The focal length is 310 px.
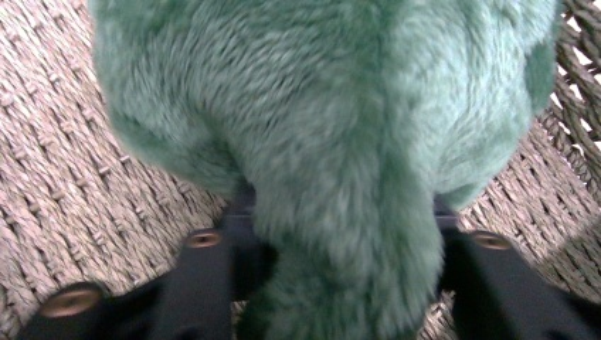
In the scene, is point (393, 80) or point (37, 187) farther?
point (37, 187)

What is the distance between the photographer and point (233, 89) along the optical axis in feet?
0.295

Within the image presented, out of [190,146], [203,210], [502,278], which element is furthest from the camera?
[203,210]

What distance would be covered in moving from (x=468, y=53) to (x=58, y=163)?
16.6cm

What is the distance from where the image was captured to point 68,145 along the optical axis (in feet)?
0.445

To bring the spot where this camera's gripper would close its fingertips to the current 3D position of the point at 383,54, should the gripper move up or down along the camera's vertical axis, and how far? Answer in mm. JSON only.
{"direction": "up", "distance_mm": 41}

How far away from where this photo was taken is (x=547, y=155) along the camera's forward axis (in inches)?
6.02

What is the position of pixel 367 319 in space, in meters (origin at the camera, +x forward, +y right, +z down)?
(0.066, 0.014, 0.032)

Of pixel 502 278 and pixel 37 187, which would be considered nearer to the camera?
pixel 502 278

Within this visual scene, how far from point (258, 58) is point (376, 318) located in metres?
0.066

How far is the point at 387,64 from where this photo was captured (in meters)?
0.085

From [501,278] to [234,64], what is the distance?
0.284 feet

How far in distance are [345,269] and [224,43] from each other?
66 millimetres

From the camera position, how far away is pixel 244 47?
0.078m

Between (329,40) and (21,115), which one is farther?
(21,115)

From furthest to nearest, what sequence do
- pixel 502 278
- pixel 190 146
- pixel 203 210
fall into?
pixel 203 210 > pixel 190 146 > pixel 502 278

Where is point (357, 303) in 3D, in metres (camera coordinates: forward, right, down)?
(0.067, 0.013, 0.029)

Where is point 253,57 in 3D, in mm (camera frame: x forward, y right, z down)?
(77, -12, -28)

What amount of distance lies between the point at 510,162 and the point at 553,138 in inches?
1.11

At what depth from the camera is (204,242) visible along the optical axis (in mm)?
72

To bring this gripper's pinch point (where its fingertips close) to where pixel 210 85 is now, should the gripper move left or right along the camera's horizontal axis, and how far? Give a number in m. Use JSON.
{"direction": "left", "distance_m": 0.038}

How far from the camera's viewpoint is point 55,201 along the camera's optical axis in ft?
0.436

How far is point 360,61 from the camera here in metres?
0.088

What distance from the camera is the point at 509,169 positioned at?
15.2 centimetres

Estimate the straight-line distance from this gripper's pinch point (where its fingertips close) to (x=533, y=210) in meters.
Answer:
0.113

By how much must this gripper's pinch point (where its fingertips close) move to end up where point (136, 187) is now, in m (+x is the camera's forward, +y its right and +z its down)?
(0.023, -0.083, 0.000)

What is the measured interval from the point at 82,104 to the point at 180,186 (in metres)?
0.058
